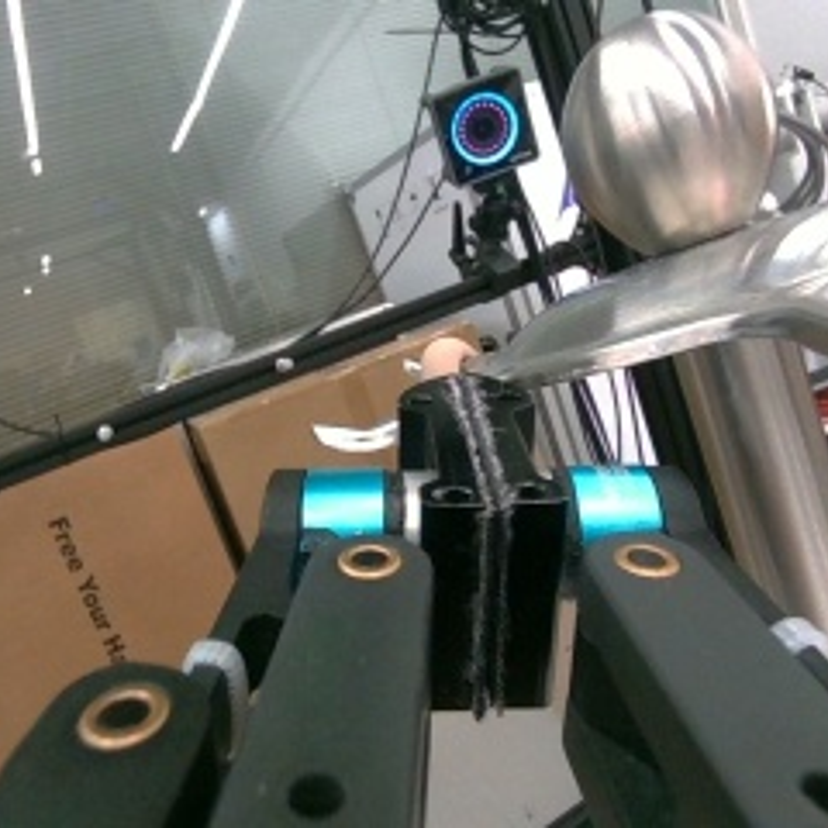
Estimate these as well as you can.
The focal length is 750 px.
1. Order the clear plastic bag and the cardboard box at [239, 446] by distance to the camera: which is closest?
The cardboard box.
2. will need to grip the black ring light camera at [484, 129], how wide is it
0.119 meters.
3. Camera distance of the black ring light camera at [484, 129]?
1.046 meters.
